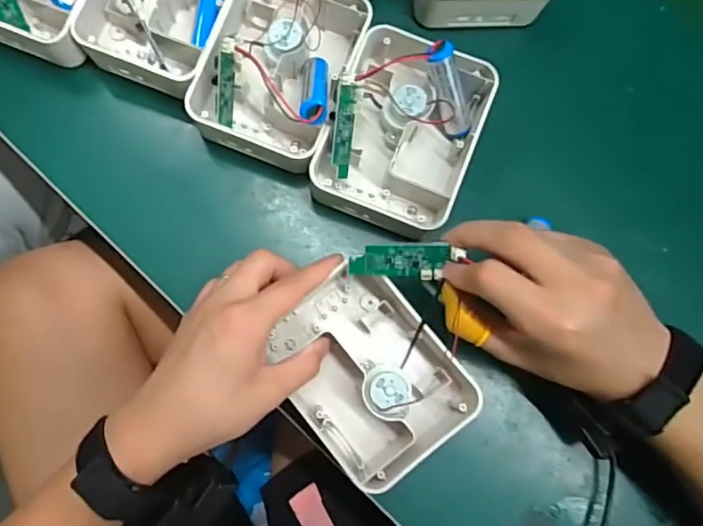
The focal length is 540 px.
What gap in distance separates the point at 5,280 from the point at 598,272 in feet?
1.444

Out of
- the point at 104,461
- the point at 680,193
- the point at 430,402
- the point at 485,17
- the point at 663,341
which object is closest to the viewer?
the point at 104,461

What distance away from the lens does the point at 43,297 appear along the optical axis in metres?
0.438

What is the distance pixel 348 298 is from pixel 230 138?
0.143 m

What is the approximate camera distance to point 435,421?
37.7cm

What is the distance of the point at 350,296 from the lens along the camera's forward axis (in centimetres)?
38.7

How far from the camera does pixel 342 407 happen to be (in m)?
0.377

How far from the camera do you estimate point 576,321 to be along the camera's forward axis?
0.920ft

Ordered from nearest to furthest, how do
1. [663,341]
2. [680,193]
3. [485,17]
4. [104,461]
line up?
[104,461], [663,341], [485,17], [680,193]

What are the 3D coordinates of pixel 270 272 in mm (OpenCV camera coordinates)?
(-54, 6, 346)

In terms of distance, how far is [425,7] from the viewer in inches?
16.06

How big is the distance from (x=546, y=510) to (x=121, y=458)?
288 millimetres

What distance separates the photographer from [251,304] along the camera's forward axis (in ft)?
1.033

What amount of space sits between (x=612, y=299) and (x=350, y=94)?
0.203m

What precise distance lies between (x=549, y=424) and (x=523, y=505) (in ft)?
0.198

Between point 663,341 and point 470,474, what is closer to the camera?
point 663,341

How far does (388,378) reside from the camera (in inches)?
13.77

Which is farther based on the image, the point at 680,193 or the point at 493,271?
the point at 680,193

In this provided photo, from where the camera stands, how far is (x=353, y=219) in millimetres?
400

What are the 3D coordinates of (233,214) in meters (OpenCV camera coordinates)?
(-0.093, -0.038, 0.412)

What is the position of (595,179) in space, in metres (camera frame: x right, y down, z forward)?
(0.349, -0.122, 0.827)

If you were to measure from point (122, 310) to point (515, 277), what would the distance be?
0.345 m
